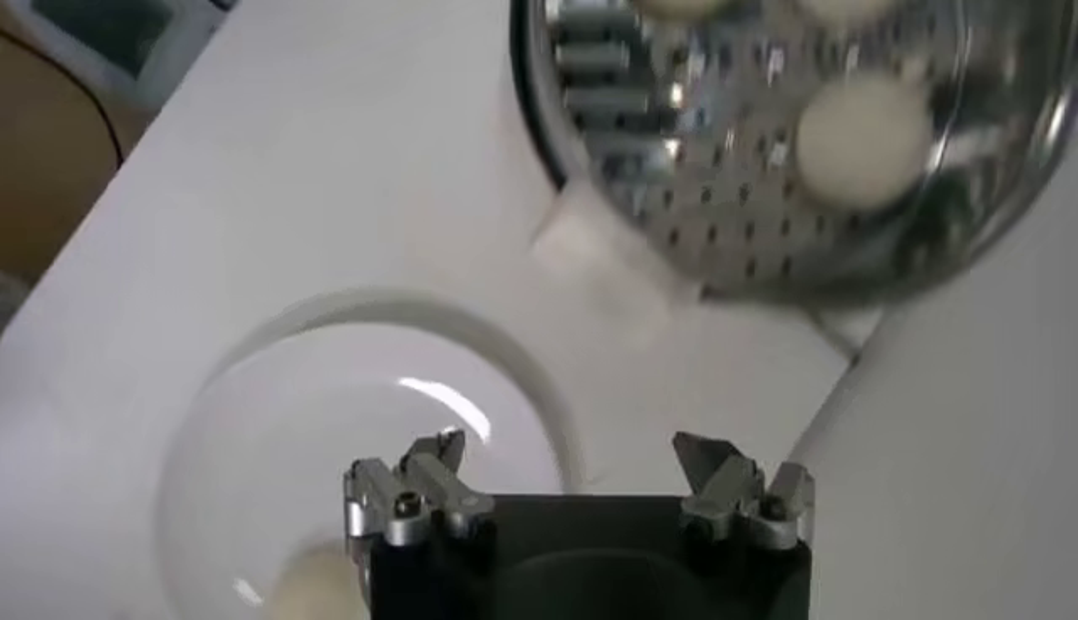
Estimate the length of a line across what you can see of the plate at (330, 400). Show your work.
True size ≈ 29.8 cm
Opposite edges: (156, 525), (509, 378)
Size in pixels = √((509 - 156)² + (525 - 378)²) = 382 px
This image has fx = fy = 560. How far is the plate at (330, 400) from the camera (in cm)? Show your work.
Distance = focal length × true size / size in pixels = 560 × 29.8 / 382 = 43.7 cm
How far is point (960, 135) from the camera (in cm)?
35.5
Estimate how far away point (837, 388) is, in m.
0.539
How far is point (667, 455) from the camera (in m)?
0.511
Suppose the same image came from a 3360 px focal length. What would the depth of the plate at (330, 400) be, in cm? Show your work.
Distance = focal length × true size / size in pixels = 3360 × 29.8 / 382 = 262.1 cm
